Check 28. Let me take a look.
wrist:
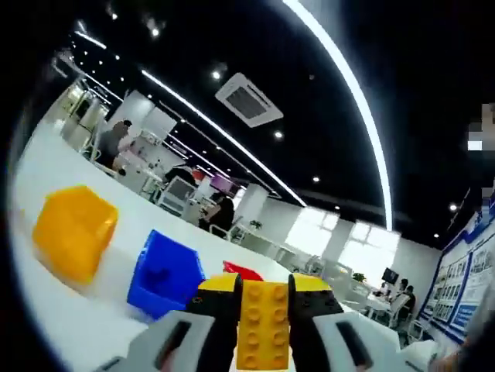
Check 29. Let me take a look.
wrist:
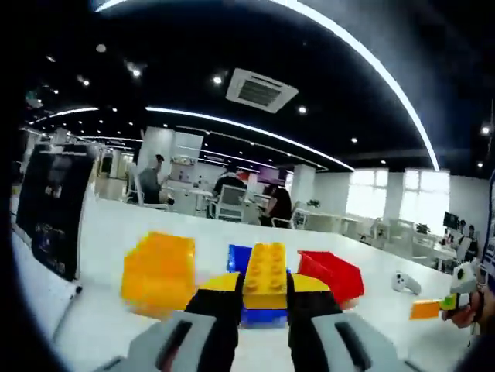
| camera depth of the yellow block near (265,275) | 11cm |
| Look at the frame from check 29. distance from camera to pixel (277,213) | 251cm |
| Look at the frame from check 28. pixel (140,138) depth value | 272cm |
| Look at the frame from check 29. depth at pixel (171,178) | 334cm |
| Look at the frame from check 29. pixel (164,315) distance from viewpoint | 17cm |
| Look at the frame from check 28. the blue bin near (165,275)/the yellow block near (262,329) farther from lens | the blue bin |
